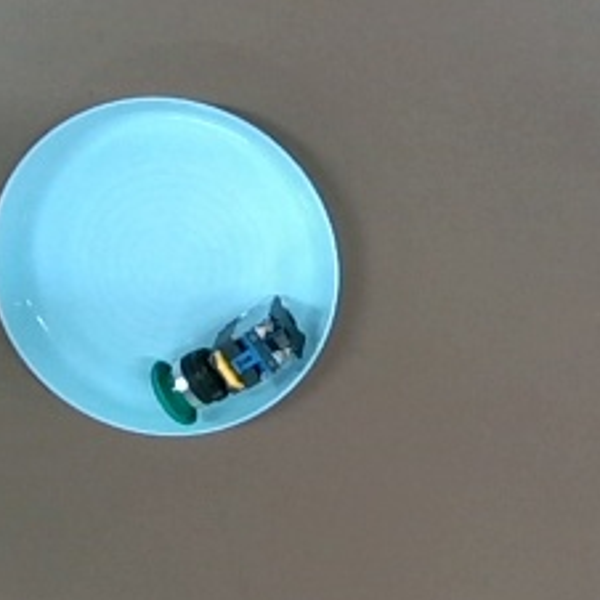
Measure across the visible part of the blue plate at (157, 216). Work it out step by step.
Physical span ~ 18.7 cm
Edges: (164, 99), (164, 434)
Span in pixels = 434 - 99 = 335 px
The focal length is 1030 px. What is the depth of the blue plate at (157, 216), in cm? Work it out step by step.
Distance from the camera = focal length * physical span / span in pixels = 1030 * 18.7 / 335 = 57.5 cm
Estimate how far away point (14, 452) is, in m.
0.59
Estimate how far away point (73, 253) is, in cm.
56.3
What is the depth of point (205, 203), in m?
0.56
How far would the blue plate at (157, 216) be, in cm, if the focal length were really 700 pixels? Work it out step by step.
Distance from the camera = focal length * physical span / span in pixels = 700 * 18.7 / 335 = 39.1 cm
